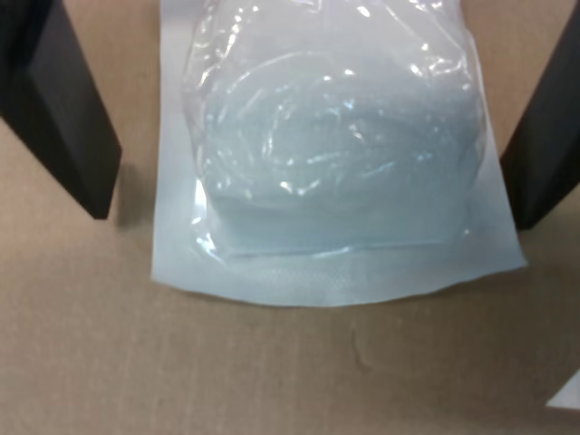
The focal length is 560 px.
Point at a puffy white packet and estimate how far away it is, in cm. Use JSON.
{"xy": [339, 176], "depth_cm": 9.4}
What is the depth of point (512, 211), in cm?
11.6
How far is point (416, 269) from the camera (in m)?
0.110
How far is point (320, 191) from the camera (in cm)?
9.4
